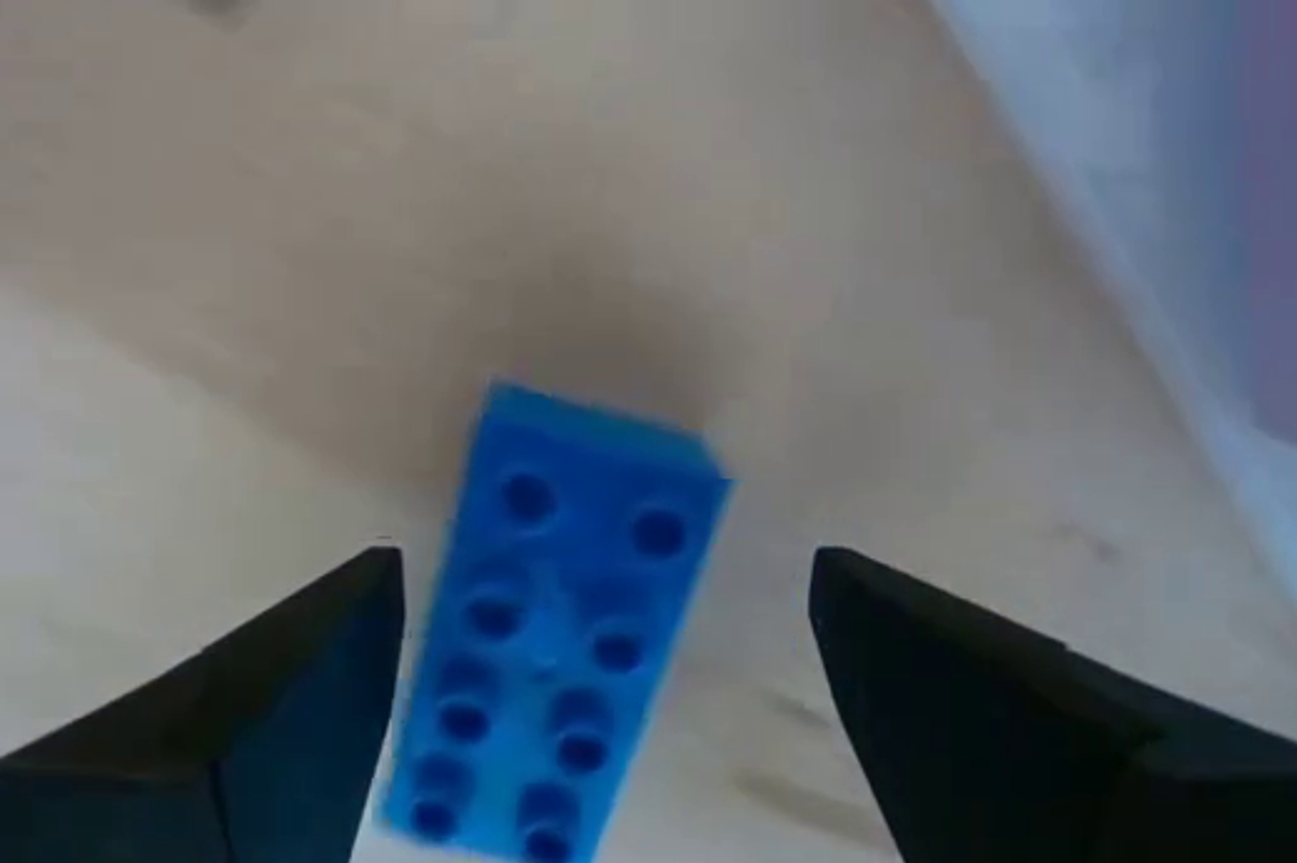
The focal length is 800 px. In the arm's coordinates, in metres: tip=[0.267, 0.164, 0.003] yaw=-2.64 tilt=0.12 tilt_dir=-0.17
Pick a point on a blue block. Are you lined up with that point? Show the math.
Blue block: at (557, 622)
Spot straight below the gripper: (627, 577)
Offset right in the image ≈ -0.009 m
Offset up in the image ≈ -0.002 m
Image right, in the arm's axes = (cos(yaw), sin(yaw)) = (cos(-2.64), sin(-2.64)) = (-0.877, -0.481)
Image up, in the arm's axes = (-sin(yaw), cos(yaw)) = (0.481, -0.877)
Move = offset right × image right + offset up × image up = -0.009 × (-0.877, -0.481) + (-0.002) × (0.481, -0.877) = (0.007, 0.006) m
Goal = tip + move = (0.267, 0.164) + (0.007, 0.006) = (0.274, 0.170) m
Distance to move = √(0.007² + 0.006²) = 0.009 m
Lined up (within 0.02 m)? 0.009 < 0.02, so yes
